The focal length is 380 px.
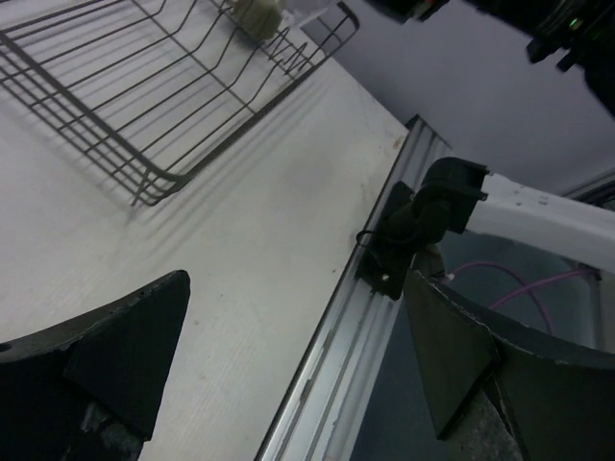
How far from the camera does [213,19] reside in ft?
1.739

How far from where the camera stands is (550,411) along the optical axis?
7.1 centimetres

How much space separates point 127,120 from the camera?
1.311 ft

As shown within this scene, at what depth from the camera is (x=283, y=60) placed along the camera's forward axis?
1.896 ft

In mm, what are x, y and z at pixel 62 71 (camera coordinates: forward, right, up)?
(381, -258, 167)

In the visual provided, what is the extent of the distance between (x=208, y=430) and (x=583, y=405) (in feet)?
1.096

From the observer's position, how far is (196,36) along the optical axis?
19.65 inches

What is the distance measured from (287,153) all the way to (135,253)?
243mm

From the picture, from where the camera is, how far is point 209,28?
0.514 meters

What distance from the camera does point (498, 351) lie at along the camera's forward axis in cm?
8.9

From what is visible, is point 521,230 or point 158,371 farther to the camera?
point 521,230

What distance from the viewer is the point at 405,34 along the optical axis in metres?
0.630

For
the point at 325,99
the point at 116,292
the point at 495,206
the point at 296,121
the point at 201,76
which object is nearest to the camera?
the point at 116,292

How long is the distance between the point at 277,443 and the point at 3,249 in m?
0.292

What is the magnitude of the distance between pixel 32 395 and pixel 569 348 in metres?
0.109

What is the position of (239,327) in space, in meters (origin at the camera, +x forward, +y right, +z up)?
(0.380, -0.075, -0.096)

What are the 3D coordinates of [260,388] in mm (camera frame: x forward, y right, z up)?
(369, -52, -153)

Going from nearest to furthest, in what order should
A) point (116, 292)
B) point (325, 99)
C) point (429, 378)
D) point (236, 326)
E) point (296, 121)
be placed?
point (429, 378), point (116, 292), point (236, 326), point (296, 121), point (325, 99)

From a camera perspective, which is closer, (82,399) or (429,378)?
(82,399)

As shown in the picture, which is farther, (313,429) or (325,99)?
(325,99)

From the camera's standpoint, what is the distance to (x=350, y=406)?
41.4 centimetres

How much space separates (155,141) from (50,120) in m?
0.095

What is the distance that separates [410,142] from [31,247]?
0.583m
